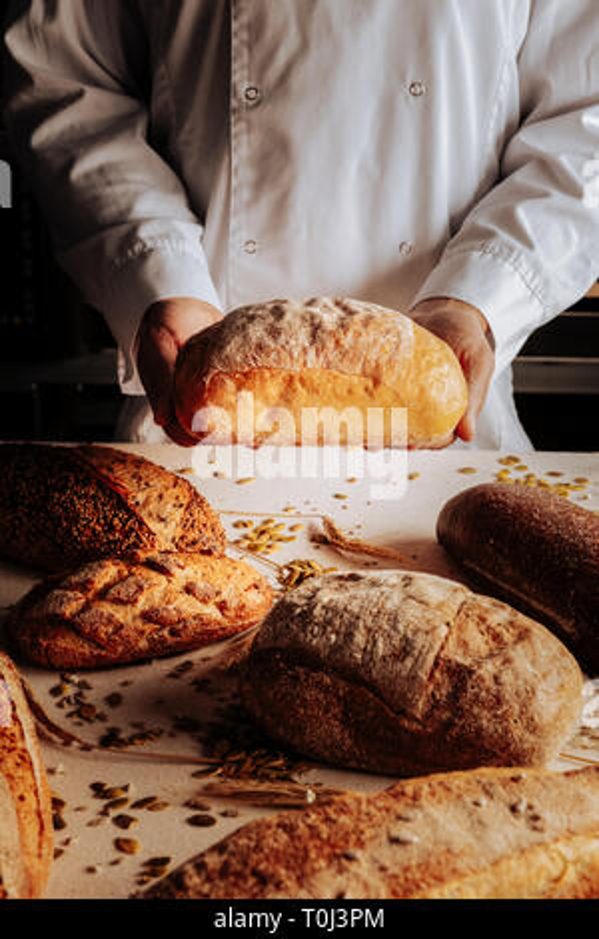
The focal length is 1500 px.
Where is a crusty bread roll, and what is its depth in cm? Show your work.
Pixel: (410, 676)
Endpoints: (250, 656), (578, 696)
Size in the image = sqrt((578 - 250)**2 + (696 - 656)**2) = 330 px
Real size ~ 23.0 cm
Distance = focal length * real size / size in the image = 1500 * 23.0 / 330 = 104.5 cm
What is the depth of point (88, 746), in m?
1.066
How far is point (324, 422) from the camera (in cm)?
122.3
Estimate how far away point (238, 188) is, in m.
1.544
